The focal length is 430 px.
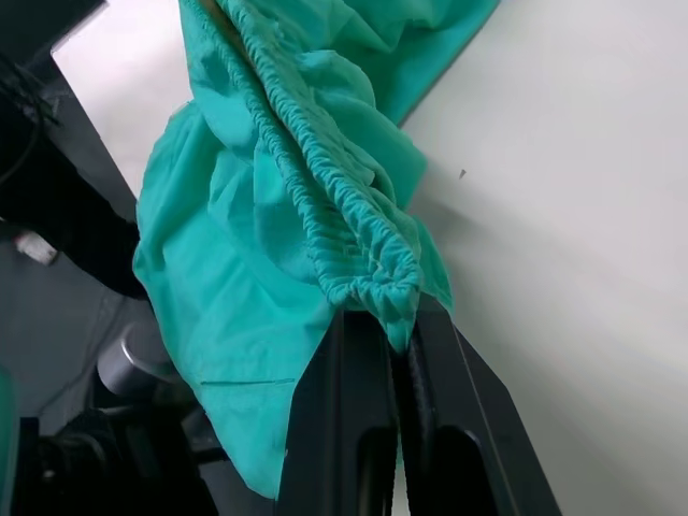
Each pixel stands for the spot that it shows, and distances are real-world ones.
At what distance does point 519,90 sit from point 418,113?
5.4 cm

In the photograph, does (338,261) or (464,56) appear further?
(464,56)

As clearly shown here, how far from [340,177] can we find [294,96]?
0.032 meters

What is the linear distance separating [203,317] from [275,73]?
0.406 ft

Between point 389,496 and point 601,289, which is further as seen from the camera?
point 601,289

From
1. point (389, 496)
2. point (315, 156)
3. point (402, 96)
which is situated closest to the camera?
point (389, 496)

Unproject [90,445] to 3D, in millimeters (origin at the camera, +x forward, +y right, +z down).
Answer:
(300, -178, 135)

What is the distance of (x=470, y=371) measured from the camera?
0.066m

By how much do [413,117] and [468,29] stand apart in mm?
62

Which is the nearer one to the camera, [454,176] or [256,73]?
[256,73]

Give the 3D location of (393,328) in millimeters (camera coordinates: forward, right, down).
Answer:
(70, 9, 12)

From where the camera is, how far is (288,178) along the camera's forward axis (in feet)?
0.299

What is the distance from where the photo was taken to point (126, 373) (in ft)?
1.233

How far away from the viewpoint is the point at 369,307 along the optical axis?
0.072 m

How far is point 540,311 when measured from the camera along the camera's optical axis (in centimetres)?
17.9

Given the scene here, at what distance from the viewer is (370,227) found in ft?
0.253

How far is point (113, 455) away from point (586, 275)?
327 millimetres

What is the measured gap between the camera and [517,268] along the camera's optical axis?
18.9 cm

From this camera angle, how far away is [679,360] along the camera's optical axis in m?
0.154

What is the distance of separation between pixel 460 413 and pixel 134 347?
0.392 m

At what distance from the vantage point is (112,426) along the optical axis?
0.322 meters

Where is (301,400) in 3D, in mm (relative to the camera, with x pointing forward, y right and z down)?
(63, -6, 21)

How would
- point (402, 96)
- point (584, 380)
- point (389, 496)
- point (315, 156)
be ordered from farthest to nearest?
1. point (402, 96)
2. point (584, 380)
3. point (315, 156)
4. point (389, 496)
